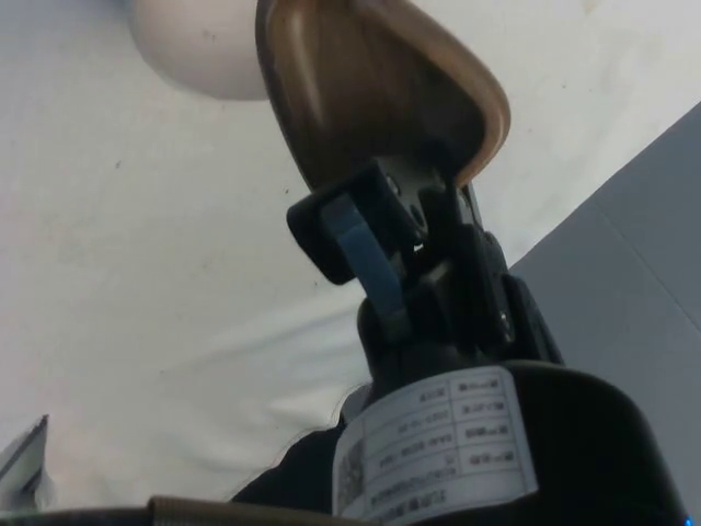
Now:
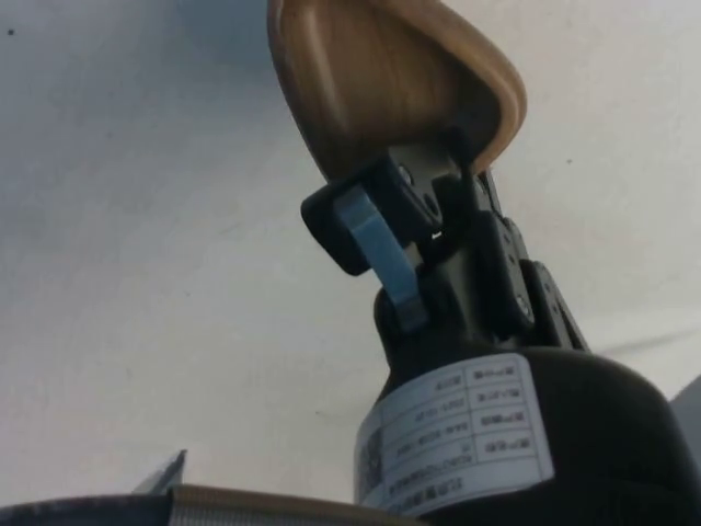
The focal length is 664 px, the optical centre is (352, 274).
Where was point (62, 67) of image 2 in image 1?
out of view
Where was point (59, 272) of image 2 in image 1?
out of view
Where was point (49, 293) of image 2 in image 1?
out of view
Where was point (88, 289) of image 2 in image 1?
out of view
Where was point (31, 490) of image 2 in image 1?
out of view
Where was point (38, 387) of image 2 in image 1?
out of view
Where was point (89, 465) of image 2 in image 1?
out of view
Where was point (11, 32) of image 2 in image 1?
out of view
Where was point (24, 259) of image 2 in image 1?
out of view
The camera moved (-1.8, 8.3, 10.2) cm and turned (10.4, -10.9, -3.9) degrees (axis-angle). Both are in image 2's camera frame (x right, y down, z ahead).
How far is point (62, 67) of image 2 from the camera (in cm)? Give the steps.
In image 1: out of view, so can't triangulate
Depth by eye: about 27.3 cm
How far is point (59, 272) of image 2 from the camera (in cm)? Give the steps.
In image 1: out of view, so can't triangulate
Depth by eye: about 34.8 cm
